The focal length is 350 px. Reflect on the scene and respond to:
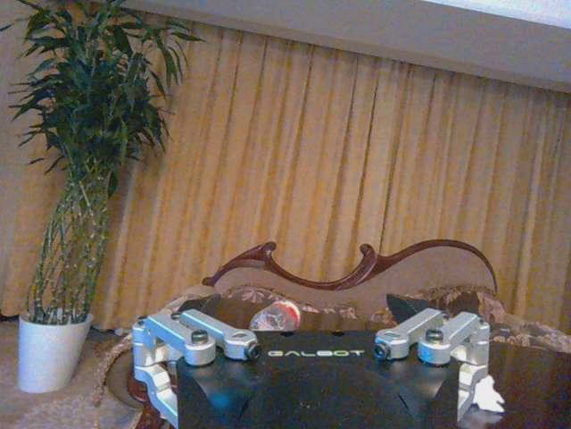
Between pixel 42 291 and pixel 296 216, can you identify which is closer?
pixel 42 291

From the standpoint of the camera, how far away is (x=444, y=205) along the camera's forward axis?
261.7cm

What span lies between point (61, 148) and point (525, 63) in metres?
2.83

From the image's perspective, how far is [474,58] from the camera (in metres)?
2.30

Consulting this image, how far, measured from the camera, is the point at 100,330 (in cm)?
250.5

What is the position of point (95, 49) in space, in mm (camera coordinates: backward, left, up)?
(-1729, 949, 841)

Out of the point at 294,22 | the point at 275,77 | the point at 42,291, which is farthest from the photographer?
the point at 275,77

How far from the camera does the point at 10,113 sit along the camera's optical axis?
222.1 cm

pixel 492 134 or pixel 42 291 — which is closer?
pixel 42 291

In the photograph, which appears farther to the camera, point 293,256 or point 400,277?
point 293,256

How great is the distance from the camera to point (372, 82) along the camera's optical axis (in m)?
2.58

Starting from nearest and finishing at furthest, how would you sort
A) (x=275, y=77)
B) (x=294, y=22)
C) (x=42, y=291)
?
(x=42, y=291)
(x=294, y=22)
(x=275, y=77)

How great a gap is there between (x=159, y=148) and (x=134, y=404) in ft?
6.18

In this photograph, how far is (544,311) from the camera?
2630mm

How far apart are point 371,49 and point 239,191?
135.9cm

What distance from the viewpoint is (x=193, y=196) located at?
253.4cm

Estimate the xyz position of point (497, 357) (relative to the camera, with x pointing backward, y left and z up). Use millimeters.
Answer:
(-712, -430, -282)

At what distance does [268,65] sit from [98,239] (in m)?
1.65

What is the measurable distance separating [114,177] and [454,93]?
8.059 feet

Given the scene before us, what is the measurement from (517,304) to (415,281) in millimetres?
1187

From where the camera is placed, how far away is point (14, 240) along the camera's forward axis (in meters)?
2.43

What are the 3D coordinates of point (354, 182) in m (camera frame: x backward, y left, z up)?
(-2.538, -0.488, 0.262)

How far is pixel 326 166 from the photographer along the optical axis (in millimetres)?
2557
